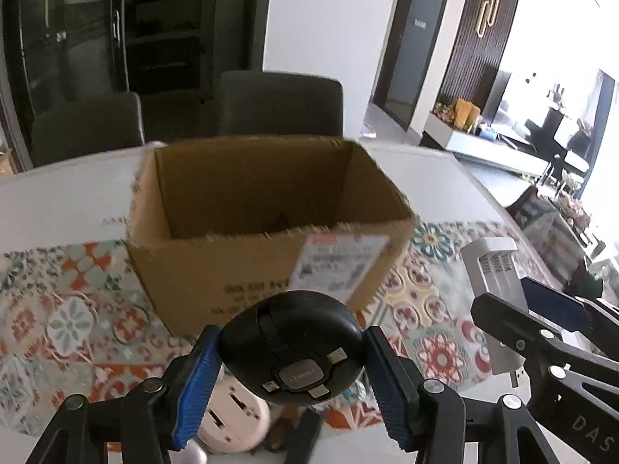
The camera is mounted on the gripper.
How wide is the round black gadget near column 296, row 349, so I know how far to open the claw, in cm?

Approx. 5.2 cm.

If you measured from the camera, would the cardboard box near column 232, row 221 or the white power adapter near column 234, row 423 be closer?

The white power adapter.

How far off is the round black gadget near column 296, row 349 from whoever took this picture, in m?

Approx. 0.101 m.

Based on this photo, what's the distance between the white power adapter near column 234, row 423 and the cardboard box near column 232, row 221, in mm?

Approx. 245 mm.

